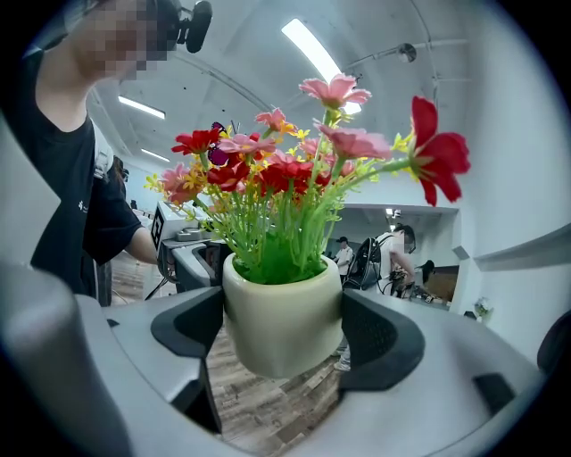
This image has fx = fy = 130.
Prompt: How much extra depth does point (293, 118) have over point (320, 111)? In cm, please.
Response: 31 cm

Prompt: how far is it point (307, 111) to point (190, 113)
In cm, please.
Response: 309 cm

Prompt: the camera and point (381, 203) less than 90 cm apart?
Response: no

